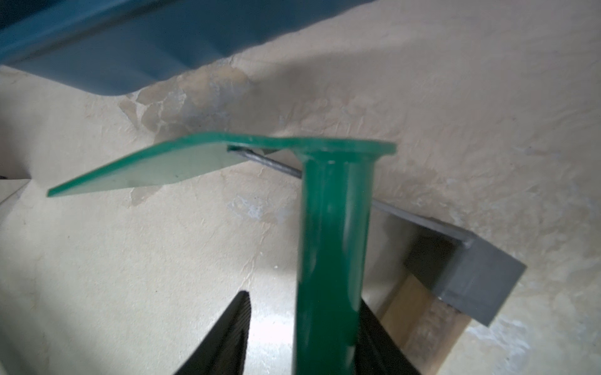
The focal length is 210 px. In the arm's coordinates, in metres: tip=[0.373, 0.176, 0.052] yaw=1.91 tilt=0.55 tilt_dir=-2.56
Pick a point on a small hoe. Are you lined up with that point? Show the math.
Small hoe: at (463, 266)
Where the gripper would land: (298, 305)
Offset right in the picture ≈ 0.071 m
Offset up in the picture ≈ 0.018 m
Picture right, in the arm's axes = (cos(yaw), sin(yaw)) = (cos(1.91), sin(1.91)) = (-0.333, 0.943)
Picture up, in the arm's axes = (-sin(yaw), cos(yaw)) = (-0.943, -0.333)
Move = offset right × picture right + offset up × picture up = 0.071 × (-0.333, 0.943) + 0.018 × (-0.943, -0.333) = (-0.041, 0.061) m
Goal = tip + move = (0.373, 0.176) + (-0.041, 0.061) = (0.332, 0.237) m
Length of the move = √((-0.041)² + 0.061²) = 0.073 m
Lined up (within 0.02 m)? 0.073 ≥ 0.02, so no
